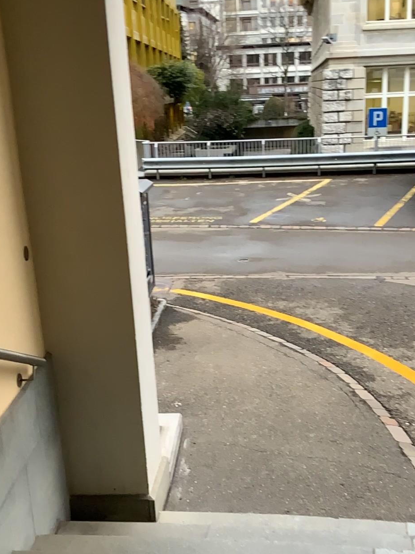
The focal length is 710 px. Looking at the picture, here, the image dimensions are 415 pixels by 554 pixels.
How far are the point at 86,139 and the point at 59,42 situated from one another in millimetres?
423

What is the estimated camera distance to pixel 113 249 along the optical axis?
3440 mm

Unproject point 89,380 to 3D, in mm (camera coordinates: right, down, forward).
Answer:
(-598, 526, 3601)

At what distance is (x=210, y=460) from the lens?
4493 mm

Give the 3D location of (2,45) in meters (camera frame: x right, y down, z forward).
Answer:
(-0.89, -1.00, 3.20)

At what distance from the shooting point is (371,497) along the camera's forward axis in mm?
3976

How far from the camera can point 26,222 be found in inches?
134

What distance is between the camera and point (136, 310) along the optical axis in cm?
353

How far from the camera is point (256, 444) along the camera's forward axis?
470 cm

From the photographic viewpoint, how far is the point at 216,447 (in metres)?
4.68

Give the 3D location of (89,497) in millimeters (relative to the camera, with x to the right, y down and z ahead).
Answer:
(-638, 1193, 3796)

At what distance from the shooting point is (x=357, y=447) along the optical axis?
15.0 ft

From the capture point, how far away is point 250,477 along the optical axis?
14.0ft
